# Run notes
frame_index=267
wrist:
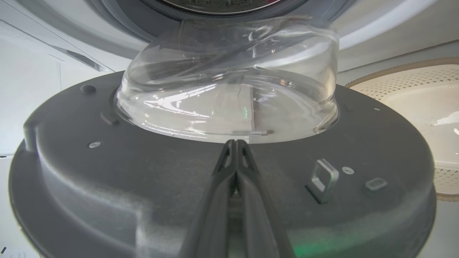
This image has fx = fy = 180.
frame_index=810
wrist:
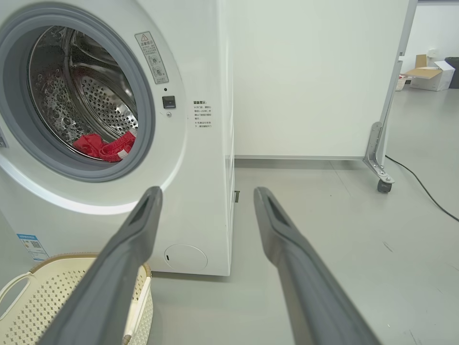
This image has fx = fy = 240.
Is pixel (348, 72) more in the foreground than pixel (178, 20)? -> No
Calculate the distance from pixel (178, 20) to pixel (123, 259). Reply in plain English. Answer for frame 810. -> The estimated distance from pixel (123, 259) to pixel (178, 20) is 35 centimeters.
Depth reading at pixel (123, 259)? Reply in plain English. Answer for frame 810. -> Relative to the camera, pixel (123, 259) sits at a depth of 7 centimeters.
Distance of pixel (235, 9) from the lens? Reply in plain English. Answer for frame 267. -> The distance between the lens and pixel (235, 9) is 30 centimeters.
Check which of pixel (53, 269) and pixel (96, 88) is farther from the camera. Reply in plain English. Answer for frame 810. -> As for pixel (53, 269) and pixel (96, 88), the farther away is pixel (96, 88).
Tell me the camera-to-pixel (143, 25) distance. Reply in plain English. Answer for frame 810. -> Pixel (143, 25) sits 34 centimeters from the camera.
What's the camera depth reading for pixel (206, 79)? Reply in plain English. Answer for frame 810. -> In camera coordinates, pixel (206, 79) has a depth of 36 centimeters.
